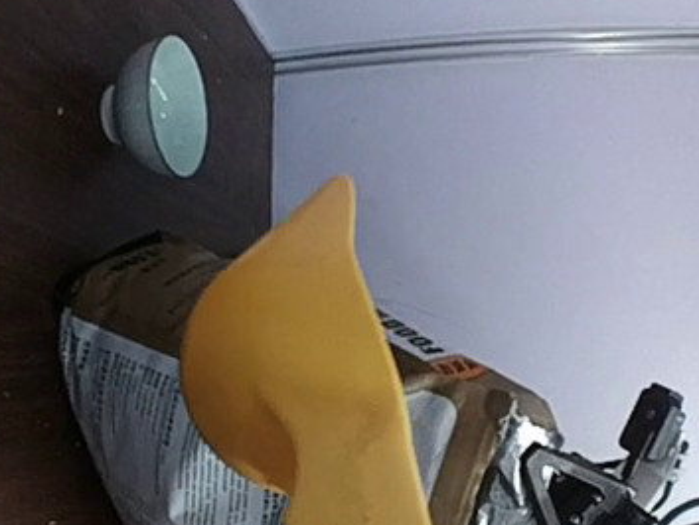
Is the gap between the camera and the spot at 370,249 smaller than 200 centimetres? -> Yes
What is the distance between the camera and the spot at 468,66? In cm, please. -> The depth is 99.2 centimetres.
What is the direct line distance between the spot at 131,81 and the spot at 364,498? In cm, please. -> 41.4 centimetres or so.
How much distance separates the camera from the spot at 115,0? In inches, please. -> Roughly 19.6 inches.
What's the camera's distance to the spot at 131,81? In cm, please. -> It's roughly 44.4 centimetres from the lens.
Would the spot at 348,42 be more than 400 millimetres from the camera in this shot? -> Yes
